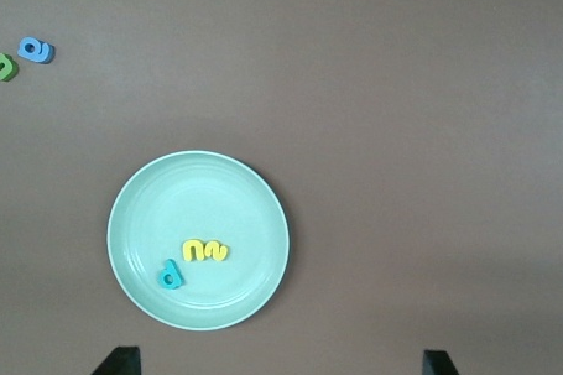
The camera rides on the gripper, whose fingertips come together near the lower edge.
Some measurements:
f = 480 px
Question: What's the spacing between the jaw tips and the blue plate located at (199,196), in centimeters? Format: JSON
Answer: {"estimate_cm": 39}

